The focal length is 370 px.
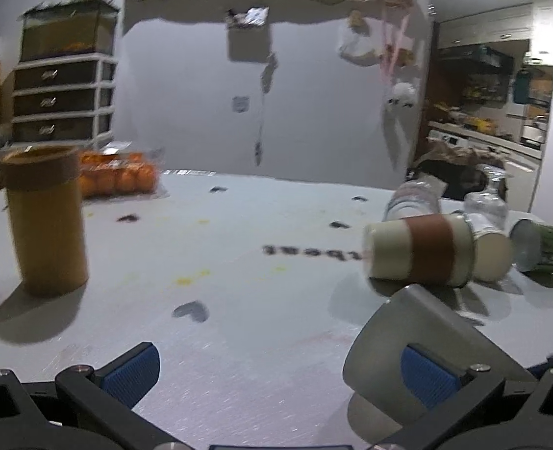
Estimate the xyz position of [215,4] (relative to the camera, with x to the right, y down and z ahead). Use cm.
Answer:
(-21.0, -77.6, 110.4)

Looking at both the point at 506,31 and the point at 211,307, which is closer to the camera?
the point at 211,307

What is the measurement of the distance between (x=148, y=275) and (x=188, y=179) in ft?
1.229

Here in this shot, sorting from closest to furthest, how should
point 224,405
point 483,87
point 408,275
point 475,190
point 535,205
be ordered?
point 224,405 → point 408,275 → point 475,190 → point 535,205 → point 483,87

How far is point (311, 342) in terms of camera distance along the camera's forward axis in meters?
0.259

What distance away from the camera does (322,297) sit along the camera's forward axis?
0.323 m

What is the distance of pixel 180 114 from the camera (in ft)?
4.076

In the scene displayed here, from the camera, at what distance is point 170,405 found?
7.33 inches

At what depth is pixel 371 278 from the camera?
367 mm

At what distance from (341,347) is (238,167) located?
1123mm

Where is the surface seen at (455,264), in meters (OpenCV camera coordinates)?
(0.173, 0.035, 0.323)

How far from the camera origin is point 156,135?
1.261m

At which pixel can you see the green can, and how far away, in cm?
(543, 245), 38.8 cm

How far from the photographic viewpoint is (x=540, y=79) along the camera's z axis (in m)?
2.093

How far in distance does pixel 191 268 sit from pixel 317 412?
0.651 ft

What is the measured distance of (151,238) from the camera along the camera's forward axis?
0.408 meters

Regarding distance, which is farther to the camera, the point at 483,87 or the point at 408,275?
the point at 483,87

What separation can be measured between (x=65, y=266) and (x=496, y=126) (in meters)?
3.363
